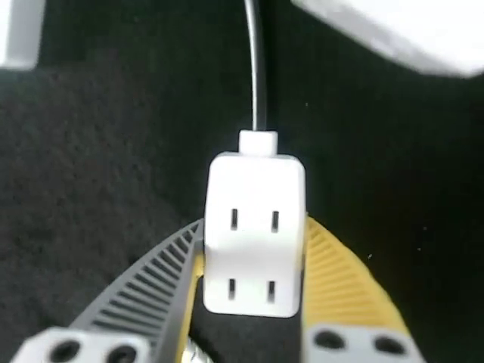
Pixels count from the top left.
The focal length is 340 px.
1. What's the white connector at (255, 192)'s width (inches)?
1.2 in
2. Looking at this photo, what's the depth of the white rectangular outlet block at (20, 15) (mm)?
91 mm
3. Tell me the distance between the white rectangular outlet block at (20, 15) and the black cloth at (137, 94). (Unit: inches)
1.4 in
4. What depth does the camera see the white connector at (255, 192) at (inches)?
4.0 in
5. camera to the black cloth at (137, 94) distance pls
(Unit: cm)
10.7 cm
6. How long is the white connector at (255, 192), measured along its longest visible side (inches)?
2.2 in
